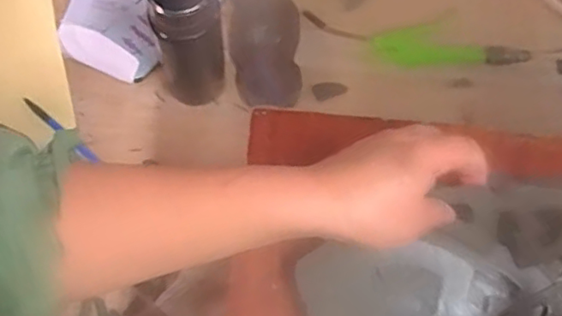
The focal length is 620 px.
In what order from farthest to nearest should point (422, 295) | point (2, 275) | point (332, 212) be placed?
point (422, 295) > point (332, 212) > point (2, 275)

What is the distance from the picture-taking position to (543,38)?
805mm

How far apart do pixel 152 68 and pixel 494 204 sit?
0.482 m

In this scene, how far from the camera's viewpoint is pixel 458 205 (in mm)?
428

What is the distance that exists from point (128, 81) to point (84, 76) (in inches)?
2.25

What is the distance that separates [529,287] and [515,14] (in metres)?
0.480

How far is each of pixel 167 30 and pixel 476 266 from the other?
36.2cm

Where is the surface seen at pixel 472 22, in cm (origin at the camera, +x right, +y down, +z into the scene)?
(24.4, -17.4, 80.8)

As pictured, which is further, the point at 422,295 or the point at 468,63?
the point at 468,63

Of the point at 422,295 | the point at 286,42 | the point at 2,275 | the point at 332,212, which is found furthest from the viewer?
the point at 286,42

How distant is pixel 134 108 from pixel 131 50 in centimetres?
7.4

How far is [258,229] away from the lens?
35.6 cm

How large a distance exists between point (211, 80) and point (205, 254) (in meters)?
0.436

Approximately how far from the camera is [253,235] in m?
0.358

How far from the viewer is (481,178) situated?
0.413 metres

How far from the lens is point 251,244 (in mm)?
364

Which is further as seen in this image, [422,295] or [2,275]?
[422,295]

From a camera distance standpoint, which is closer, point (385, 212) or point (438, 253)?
point (385, 212)

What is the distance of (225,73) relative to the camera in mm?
765

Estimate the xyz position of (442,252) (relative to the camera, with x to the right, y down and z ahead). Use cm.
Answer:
(10.8, 6.3, 42.7)

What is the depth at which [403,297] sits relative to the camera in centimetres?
43.0

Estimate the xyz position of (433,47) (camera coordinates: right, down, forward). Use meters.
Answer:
(0.192, -0.140, 0.796)

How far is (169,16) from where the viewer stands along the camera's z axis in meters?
0.573
